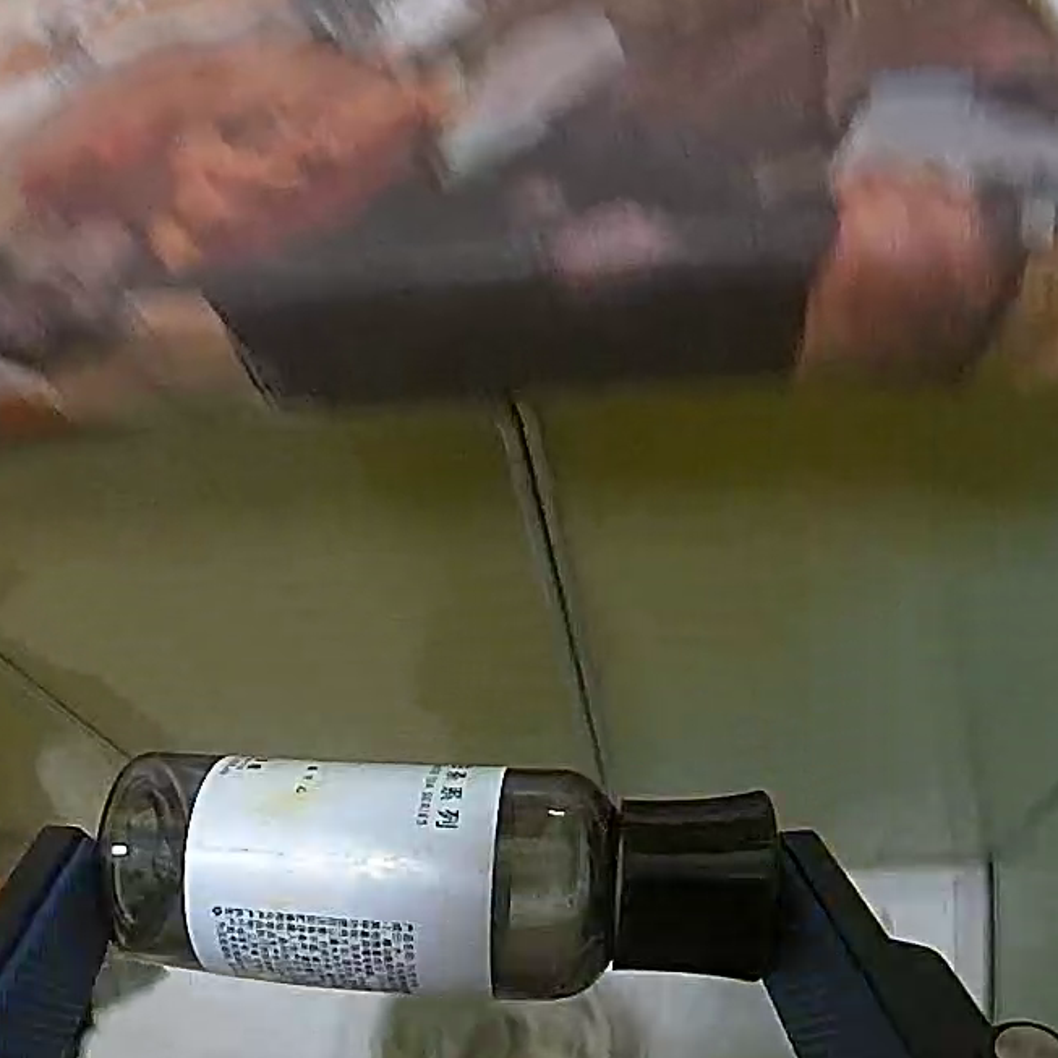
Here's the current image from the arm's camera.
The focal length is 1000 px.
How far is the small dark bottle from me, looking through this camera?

9.9cm

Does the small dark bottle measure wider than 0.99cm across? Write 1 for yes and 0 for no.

1

